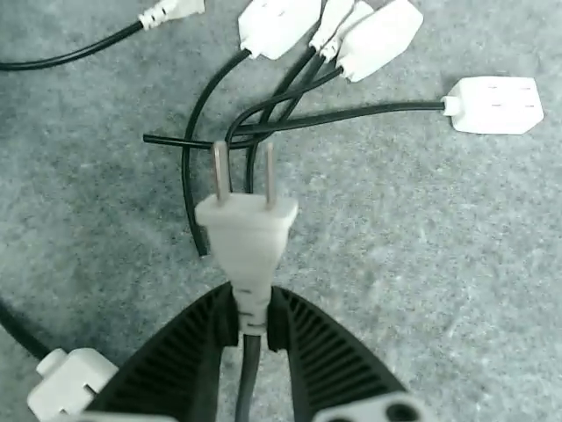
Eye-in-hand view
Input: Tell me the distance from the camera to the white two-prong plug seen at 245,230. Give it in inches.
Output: 3.7 in.
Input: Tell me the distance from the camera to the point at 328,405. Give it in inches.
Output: 3.2 in.
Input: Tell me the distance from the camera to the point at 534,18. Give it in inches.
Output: 10.7 in.
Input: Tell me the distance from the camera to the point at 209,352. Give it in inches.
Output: 3.8 in.
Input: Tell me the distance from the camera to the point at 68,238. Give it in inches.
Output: 7.6 in.
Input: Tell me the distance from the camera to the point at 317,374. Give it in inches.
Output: 3.5 in.
